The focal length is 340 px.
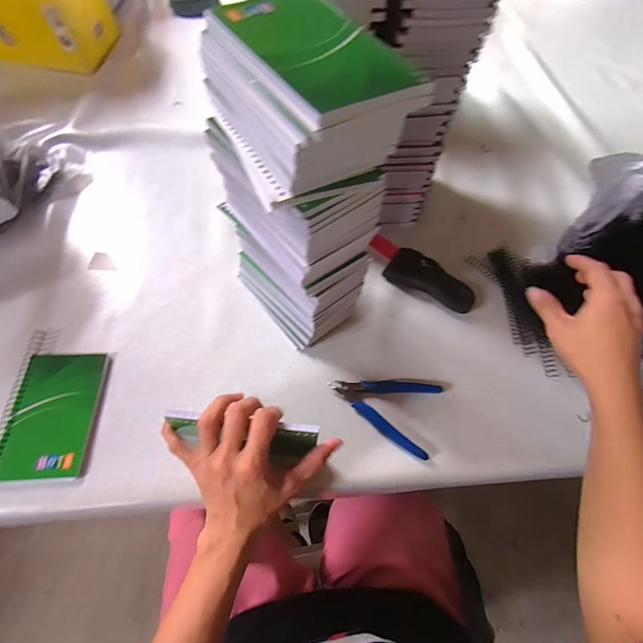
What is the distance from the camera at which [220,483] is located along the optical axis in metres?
0.269

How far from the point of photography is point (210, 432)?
27.3 cm

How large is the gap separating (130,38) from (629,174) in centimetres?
89.1

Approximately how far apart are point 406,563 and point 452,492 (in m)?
0.820

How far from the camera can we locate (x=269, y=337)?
0.413 metres

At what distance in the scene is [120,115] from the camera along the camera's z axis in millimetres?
608

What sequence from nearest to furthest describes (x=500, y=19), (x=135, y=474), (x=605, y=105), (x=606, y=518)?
(x=606, y=518) → (x=135, y=474) → (x=605, y=105) → (x=500, y=19)

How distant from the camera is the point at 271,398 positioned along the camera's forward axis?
37.8 cm

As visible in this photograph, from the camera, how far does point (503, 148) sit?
2.060 ft

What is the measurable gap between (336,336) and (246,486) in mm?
204

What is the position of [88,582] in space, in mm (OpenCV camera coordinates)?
(-645, 726, 911)

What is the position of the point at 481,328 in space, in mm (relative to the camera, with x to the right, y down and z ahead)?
(202, 11, 439)

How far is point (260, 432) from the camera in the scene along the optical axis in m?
0.270

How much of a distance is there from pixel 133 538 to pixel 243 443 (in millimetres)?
1019

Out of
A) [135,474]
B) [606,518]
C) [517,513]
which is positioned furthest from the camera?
[517,513]

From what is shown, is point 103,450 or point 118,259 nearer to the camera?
point 103,450

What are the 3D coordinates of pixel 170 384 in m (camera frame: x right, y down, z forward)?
(-0.167, 0.071, 0.373)

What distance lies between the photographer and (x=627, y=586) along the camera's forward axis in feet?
0.807

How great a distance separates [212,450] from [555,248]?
19.63 inches

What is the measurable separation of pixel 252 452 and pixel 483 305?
348 mm

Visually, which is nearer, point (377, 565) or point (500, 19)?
point (377, 565)

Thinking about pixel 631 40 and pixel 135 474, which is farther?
pixel 631 40

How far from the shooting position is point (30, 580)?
876mm
